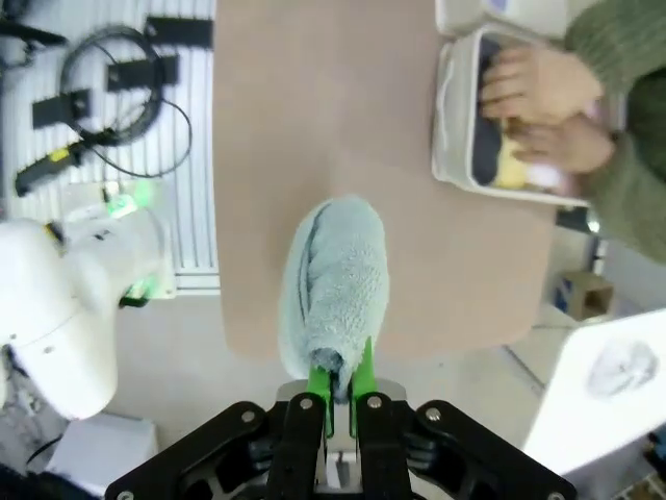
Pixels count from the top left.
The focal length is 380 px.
Less than 0.9 meters from the camera: is that where the surface at <83, 345> is? (Y/N)

Y.

Is it the surface at <101, 228> or the surface at <189, 302> that's closer to the camera?

The surface at <101, 228>.

Guess how far the surface at <240, 378> is from the lens. (in metres)

1.681 meters.

Can you tell how far the surface at <441, 386> is from the camera (metres)?

1.860 meters.

Please identify which of the surface at <190, 258> and the surface at <235, 189> is nearest the camera.

The surface at <235, 189>.

How far would I have to move to get from the surface at <235, 189> to the surface at <83, 345> in a straight line (metres)?

0.303 meters.

